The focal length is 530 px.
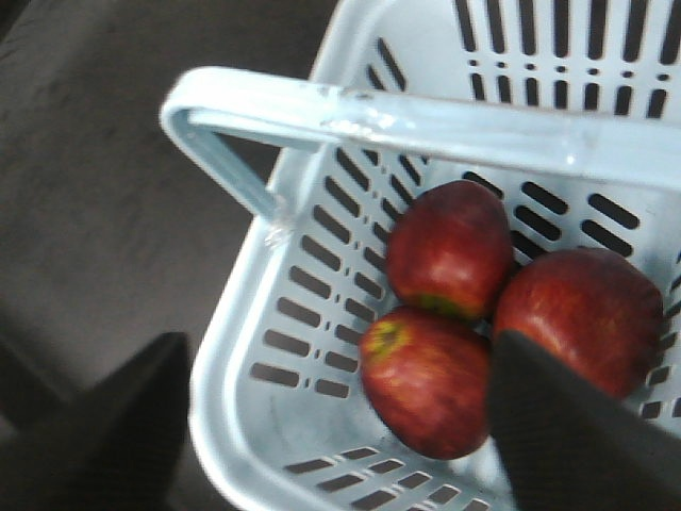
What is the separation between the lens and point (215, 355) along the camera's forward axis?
0.226 m

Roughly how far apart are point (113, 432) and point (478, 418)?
20.7 centimetres

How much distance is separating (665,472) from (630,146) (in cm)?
6.2

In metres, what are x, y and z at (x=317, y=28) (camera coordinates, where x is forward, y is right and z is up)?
(0.498, -0.017, 0.200)

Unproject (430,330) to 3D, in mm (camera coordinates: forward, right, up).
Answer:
(274, 48, -46)

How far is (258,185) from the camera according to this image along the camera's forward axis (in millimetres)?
209

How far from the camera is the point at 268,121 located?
5.57 inches

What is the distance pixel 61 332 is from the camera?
46.4 centimetres

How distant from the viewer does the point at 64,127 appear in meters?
0.574

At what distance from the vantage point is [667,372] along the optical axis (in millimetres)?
260

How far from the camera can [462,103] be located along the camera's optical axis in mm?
121

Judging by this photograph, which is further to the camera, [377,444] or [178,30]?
[178,30]

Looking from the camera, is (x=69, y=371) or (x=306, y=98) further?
(x=69, y=371)

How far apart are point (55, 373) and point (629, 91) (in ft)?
1.514

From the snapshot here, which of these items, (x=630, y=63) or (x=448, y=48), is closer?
(x=630, y=63)

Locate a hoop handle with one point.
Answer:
(426, 121)

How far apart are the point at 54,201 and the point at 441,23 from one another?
42.6 cm

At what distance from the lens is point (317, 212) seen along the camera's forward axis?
0.868 ft
